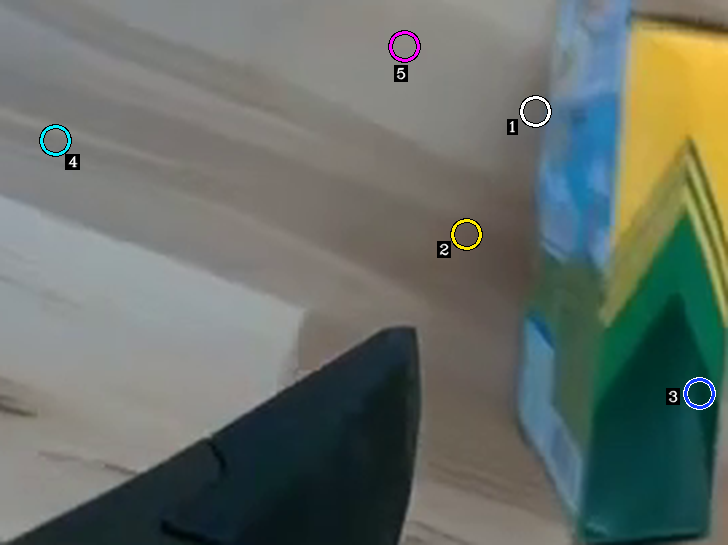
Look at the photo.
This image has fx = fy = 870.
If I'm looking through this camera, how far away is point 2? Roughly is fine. roughly 0.23 meters
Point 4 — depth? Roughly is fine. roughly 0.25 meters
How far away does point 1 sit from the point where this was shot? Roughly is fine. roughly 0.23 meters
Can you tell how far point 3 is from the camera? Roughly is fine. roughly 0.15 meters
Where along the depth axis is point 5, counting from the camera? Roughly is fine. roughly 0.23 meters
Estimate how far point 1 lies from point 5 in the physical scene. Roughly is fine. roughly 0.04 meters
